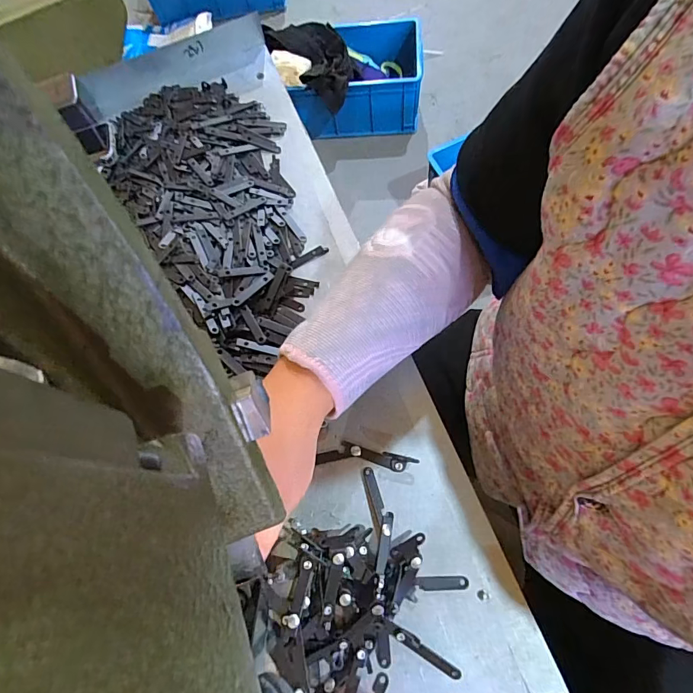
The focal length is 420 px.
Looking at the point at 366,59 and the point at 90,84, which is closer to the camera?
the point at 90,84

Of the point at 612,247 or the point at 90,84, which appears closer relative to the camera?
the point at 612,247

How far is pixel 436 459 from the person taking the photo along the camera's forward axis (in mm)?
345

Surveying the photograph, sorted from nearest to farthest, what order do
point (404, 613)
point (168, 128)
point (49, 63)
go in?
point (404, 613) < point (168, 128) < point (49, 63)

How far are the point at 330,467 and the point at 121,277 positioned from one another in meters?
0.265

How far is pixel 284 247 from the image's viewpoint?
431mm

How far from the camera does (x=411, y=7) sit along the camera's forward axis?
1.784 m

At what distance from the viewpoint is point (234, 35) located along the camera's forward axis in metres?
0.536

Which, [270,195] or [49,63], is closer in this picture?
[270,195]

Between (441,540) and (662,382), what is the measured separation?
0.197 m

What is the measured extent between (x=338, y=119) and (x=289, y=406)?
1466 mm

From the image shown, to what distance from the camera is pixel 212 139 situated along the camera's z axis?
1.601 feet

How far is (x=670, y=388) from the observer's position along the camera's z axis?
0.670ft

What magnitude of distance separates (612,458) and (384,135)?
1.537 meters

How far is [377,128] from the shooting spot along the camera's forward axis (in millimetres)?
1516

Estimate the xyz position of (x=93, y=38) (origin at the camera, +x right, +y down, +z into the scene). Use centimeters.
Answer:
(-80.5, -97.8, 133.5)

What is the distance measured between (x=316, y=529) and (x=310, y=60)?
4.949 feet

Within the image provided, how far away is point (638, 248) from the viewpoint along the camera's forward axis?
18.7 centimetres

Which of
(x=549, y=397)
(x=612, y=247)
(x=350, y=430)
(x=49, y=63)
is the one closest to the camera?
(x=612, y=247)

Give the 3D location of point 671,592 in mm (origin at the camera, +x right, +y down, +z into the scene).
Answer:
(188, 142, 243)

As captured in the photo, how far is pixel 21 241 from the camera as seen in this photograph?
0.352ft

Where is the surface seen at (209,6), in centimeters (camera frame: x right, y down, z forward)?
(-59.4, -147.2, 182.1)

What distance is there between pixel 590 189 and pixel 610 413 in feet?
0.396
